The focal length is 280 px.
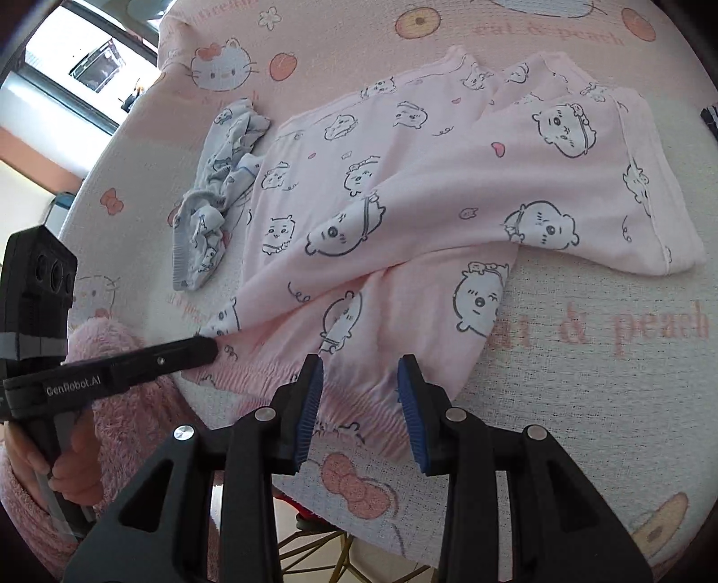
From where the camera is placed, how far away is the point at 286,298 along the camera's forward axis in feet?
0.532

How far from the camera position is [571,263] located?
10.9 centimetres

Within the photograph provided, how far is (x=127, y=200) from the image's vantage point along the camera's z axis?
1.202 ft

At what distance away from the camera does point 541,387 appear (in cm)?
10.1

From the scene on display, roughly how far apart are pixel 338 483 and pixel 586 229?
0.620 feet

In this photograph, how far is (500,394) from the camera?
11.0 cm

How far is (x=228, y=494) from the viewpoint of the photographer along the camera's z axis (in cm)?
4.3

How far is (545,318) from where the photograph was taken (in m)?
0.110

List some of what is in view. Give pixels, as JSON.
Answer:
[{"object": "waistband", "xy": [353, 407]}, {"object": "printed counter", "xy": [583, 404]}, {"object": "pink trousers", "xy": [404, 189]}]

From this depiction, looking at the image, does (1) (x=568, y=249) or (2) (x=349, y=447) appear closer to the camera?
(1) (x=568, y=249)

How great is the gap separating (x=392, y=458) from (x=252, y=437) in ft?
0.298

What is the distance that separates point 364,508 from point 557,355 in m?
0.129

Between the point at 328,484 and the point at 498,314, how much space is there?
0.450 feet

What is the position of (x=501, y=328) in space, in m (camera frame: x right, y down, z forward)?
(0.069, 0.015, 0.121)

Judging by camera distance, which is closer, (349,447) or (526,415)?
(526,415)

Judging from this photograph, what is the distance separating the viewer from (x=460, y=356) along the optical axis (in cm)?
12.2

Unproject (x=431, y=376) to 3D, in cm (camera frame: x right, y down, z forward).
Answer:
(3.5, 3.7, 12.6)
